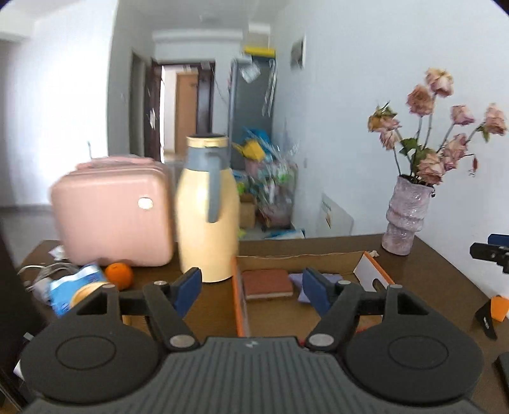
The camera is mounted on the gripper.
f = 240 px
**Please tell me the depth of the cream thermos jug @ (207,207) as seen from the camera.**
42.3 cm.

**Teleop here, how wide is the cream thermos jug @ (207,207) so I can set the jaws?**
13.3 cm.

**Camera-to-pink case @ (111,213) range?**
45.2 cm.

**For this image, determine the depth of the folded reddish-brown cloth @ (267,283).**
48.5 cm.

